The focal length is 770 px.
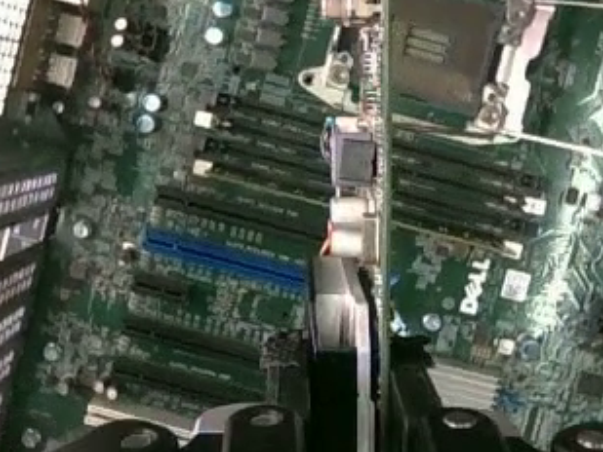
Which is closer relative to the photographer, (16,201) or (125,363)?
(16,201)

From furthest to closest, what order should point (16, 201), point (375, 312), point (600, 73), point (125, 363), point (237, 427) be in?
point (125, 363) > point (600, 73) > point (16, 201) > point (375, 312) > point (237, 427)

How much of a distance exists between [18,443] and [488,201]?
0.794ft

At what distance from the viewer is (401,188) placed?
344mm

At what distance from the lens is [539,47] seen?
1.061 feet

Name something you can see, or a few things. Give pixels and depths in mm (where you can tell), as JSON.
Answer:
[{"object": "green motherboard", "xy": [170, 108], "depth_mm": 343}, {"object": "white Dell logo", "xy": [477, 291], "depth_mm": 352}, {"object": "rectangular gpu card", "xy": [348, 180]}, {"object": "processor socket", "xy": [455, 49], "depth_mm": 335}]

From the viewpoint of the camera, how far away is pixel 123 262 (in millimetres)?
352

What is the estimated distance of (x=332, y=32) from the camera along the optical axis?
33.6 centimetres

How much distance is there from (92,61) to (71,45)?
14 millimetres

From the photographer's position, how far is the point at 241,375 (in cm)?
36.0

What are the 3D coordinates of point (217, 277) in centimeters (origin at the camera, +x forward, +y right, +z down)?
(35.4, -3.8, 2.3)

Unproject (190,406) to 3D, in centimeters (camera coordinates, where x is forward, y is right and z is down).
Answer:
(36.3, -5.1, 8.2)

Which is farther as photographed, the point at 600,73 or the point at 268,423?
the point at 600,73

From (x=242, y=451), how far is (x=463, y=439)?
1.18 inches

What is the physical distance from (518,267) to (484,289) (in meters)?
0.02

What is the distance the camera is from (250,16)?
336 millimetres

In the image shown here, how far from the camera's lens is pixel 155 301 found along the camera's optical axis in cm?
35.6

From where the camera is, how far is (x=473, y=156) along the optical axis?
34.2cm
